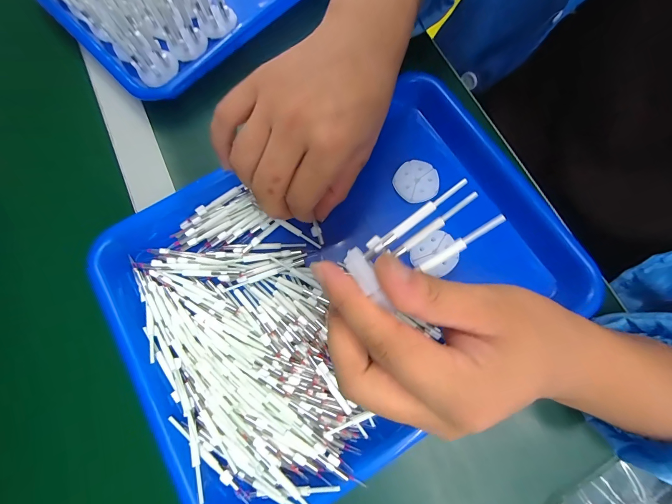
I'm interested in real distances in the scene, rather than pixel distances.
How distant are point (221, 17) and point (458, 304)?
14.00 inches

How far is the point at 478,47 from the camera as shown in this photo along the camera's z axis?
0.297m

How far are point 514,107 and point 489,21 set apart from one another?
80 mm

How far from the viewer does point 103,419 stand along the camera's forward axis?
67.9cm

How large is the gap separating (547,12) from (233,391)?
1.243 feet

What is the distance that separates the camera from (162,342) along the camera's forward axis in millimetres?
226

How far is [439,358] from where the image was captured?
0.125 metres

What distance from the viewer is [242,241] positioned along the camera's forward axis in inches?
10.13

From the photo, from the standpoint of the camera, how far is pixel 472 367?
0.410 ft

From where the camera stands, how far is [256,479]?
0.643 feet

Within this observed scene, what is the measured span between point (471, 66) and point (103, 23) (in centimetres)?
37.7

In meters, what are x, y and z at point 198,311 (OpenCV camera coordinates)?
(-0.109, 0.047, 0.236)

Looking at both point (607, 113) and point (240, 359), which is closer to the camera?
point (240, 359)

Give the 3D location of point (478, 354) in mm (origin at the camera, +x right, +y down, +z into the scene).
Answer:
(62, 45, 131)

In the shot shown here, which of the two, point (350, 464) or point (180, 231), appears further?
point (180, 231)

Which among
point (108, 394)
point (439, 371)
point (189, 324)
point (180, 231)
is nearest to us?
point (439, 371)

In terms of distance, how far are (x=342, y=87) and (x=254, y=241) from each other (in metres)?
0.133

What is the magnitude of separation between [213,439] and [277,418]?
0.046m

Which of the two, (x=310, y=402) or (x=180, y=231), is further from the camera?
(x=180, y=231)

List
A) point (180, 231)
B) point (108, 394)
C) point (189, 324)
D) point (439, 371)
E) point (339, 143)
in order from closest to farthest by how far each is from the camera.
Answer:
point (439, 371)
point (339, 143)
point (189, 324)
point (180, 231)
point (108, 394)

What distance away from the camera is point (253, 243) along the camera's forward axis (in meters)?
0.247

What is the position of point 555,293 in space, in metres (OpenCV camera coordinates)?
(0.173, 0.033, 0.236)

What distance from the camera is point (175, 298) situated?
23.4cm
